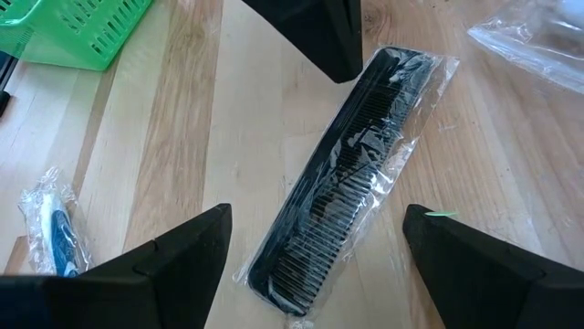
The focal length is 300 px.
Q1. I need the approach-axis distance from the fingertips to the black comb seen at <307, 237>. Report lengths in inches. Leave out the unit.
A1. 0.3

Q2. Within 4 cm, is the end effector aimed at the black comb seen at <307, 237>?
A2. Yes

